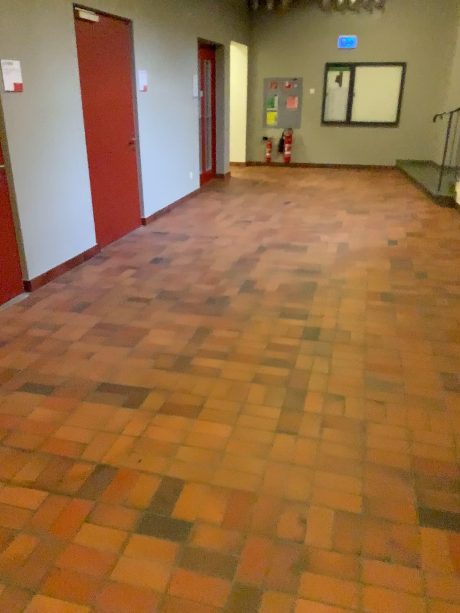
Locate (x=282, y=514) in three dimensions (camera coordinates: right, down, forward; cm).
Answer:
(21, 82, 194)

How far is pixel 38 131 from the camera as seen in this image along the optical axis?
13.1ft

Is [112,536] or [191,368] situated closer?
[112,536]

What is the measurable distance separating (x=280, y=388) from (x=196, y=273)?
6.43 ft

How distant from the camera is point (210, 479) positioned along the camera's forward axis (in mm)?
2127

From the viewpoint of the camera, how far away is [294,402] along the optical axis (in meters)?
2.65

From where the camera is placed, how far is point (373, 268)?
4.65 metres

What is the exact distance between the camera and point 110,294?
4055 mm

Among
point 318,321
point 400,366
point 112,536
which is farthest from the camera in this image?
point 318,321

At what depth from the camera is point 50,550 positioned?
1.78 meters

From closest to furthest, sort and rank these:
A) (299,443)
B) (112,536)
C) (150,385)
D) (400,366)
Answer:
(112,536) → (299,443) → (150,385) → (400,366)

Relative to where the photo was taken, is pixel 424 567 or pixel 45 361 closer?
pixel 424 567

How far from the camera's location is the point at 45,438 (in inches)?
92.9

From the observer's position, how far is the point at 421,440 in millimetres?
2348

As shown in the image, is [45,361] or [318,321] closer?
[45,361]

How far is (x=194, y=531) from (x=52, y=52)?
381 centimetres

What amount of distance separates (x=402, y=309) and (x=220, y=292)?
1408 millimetres

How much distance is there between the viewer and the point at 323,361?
3.05 m

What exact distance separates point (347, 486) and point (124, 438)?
1.02 m

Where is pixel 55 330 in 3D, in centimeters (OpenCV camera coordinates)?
(-118, 21, 344)

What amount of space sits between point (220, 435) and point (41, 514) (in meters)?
0.84

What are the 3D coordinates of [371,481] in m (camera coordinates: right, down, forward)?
(0.59, 0.76, 2.11)

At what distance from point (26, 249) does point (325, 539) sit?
10.4ft
